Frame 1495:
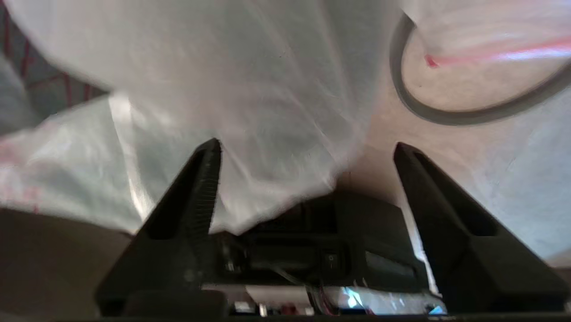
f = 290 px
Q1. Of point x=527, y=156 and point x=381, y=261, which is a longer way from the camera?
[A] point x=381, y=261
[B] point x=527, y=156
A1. [B]

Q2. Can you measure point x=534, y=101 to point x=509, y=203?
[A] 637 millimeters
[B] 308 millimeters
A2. [B]

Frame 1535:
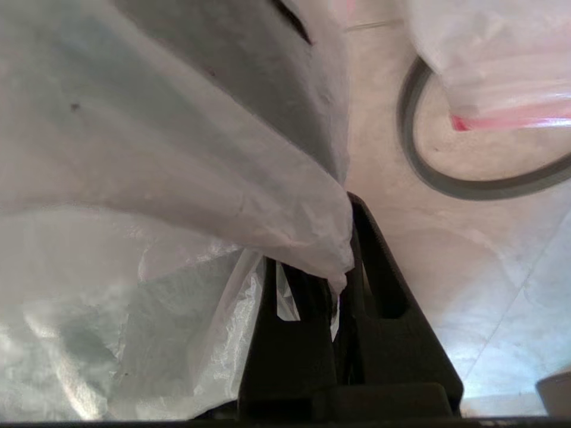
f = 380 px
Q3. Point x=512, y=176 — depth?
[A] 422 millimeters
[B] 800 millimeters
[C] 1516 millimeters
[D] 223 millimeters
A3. [A]

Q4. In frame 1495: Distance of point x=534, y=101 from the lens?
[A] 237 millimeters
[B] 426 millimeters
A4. [B]

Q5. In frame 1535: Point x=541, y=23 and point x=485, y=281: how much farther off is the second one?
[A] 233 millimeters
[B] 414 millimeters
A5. [B]

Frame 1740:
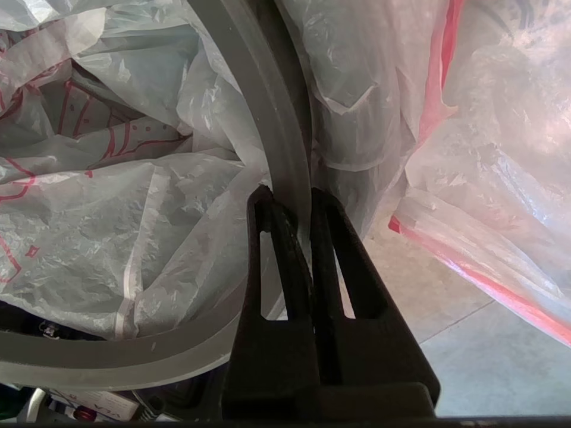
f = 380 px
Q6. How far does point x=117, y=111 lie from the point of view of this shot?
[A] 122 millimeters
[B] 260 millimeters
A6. [B]

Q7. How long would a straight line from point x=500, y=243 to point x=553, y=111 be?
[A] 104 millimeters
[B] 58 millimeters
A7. [A]

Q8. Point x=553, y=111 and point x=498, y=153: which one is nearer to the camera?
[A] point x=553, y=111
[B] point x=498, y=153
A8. [A]

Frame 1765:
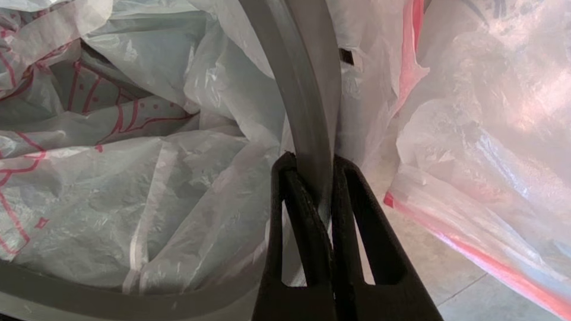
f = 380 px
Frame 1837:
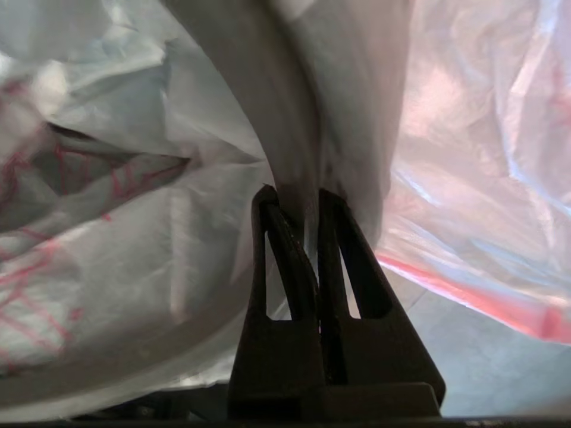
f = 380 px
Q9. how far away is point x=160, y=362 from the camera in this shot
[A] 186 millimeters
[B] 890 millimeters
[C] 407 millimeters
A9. [A]

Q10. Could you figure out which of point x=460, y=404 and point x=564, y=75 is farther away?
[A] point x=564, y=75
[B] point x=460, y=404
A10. [B]

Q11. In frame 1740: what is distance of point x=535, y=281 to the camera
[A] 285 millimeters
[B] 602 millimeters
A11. [A]

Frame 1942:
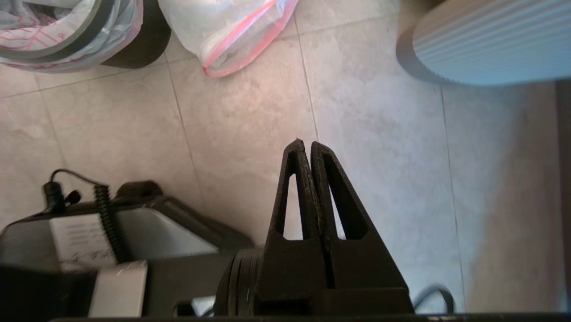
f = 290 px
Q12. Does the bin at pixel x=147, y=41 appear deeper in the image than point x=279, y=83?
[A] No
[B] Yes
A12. [A]

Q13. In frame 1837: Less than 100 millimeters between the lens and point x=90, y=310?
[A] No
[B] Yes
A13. [A]

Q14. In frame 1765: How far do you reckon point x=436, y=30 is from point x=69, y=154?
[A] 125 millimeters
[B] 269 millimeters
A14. [B]

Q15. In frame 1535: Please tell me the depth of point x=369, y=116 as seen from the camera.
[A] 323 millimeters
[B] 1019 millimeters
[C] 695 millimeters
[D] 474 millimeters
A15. [A]

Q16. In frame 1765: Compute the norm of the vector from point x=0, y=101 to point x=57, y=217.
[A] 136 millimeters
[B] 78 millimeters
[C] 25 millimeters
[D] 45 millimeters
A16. [B]

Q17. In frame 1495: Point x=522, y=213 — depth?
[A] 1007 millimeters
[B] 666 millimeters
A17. [B]

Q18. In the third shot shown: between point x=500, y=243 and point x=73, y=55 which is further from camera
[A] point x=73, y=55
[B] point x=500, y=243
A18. [B]

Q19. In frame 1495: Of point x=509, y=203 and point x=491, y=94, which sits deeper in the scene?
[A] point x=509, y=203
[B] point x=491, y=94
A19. [A]

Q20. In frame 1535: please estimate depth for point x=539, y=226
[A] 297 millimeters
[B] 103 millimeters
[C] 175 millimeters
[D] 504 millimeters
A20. [D]

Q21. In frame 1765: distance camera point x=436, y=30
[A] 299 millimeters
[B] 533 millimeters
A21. [A]

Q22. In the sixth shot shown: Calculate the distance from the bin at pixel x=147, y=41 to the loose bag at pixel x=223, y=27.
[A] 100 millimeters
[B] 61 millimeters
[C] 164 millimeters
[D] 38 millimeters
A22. [C]

